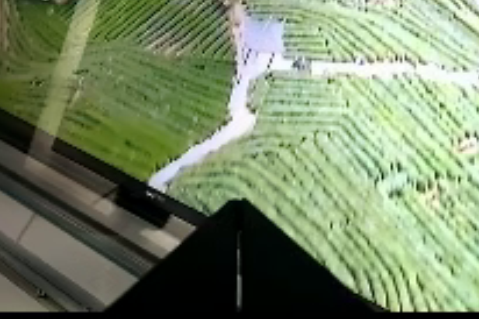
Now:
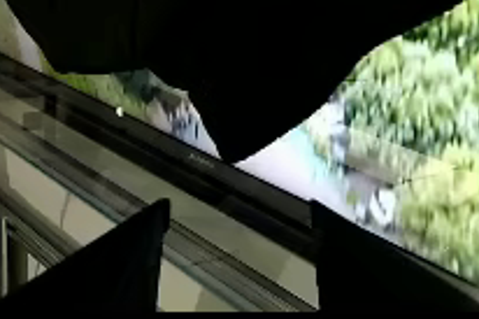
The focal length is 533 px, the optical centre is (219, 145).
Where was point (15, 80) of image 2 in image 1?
out of view
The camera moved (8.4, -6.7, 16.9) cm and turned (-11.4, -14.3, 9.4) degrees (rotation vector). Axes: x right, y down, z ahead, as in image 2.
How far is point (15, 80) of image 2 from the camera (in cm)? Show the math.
In image 1: out of view, so can't triangulate
Depth ≈ 51.6 cm
